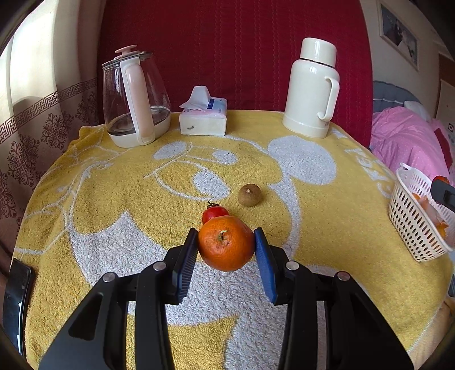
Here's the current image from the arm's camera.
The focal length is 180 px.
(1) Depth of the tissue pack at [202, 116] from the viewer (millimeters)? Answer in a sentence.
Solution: The camera sees the tissue pack at [202, 116] at a depth of 314 mm.
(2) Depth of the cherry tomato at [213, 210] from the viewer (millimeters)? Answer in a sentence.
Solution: The camera sees the cherry tomato at [213, 210] at a depth of 167 mm.
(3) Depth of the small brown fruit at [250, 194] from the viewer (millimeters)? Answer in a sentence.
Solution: The camera sees the small brown fruit at [250, 194] at a depth of 191 mm.
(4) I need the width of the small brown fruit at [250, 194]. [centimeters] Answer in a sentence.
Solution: To fit around the small brown fruit at [250, 194], the fingers should spread 2.9 cm.
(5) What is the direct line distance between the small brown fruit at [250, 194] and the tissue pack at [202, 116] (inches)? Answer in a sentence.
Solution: The straight-line distance between the small brown fruit at [250, 194] and the tissue pack at [202, 116] is 8.0 in.
